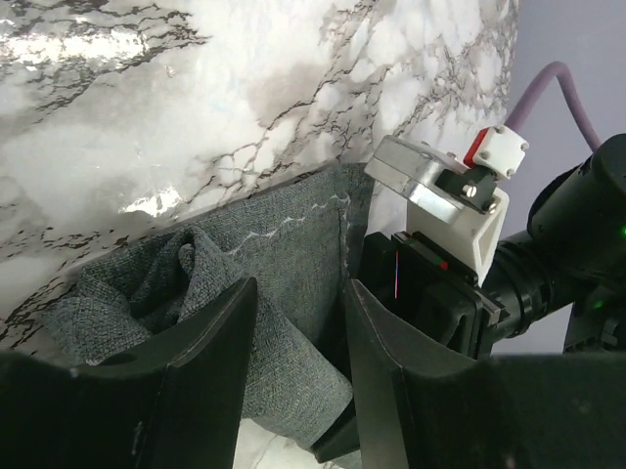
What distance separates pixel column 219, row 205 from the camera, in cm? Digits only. 16.0
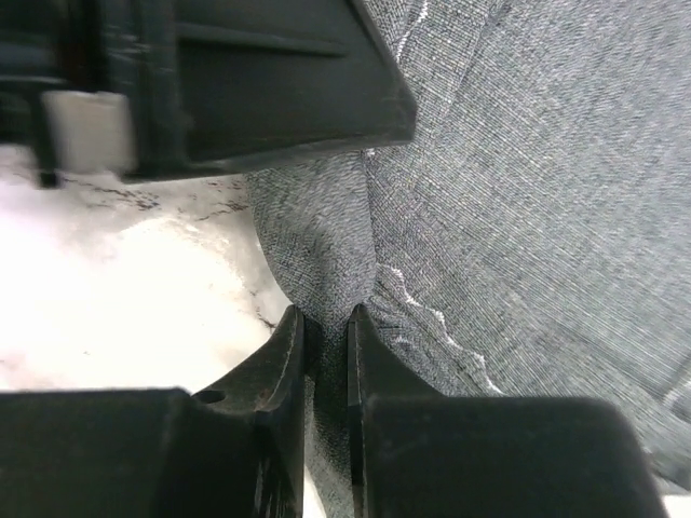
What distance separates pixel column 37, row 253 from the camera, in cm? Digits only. 14.2
